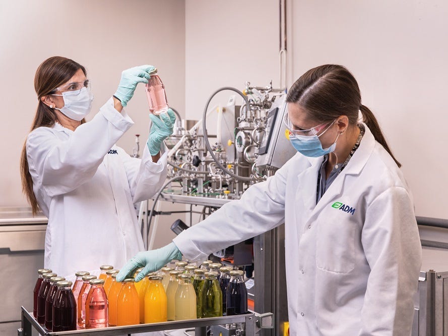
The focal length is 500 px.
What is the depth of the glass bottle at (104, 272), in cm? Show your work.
Edges: (104, 265), (104, 280)
Real size ≈ 4.4 cm
Apparent size = 280 − 265 = 15 px
Distance from the camera = focal length × real size / apparent size = 500 × 4.4 / 15 = 146.7 cm
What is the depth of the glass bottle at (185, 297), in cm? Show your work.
Edges: (185, 273), (186, 320)
Real size ≈ 12.3 cm
Apparent size = √((186 − 185)² + (320 − 273)²) = 47 px
Distance from the camera = focal length × real size / apparent size = 500 × 12.3 / 47 = 130.9 cm
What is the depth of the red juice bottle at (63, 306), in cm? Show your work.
Edges: (64, 280), (64, 331)
Real size ≈ 12.3 cm
Apparent size = 331 − 280 = 51 px
Distance from the camera = focal length × real size / apparent size = 500 × 12.3 / 51 = 120.6 cm
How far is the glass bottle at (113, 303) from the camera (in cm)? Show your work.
Edges: (116, 273), (110, 325)
Real size ≈ 13.4 cm
Apparent size = √((116 − 110)² + (325 − 273)²) = 52 px
Distance from the camera = focal length × real size / apparent size = 500 × 13.4 / 52 = 128.8 cm
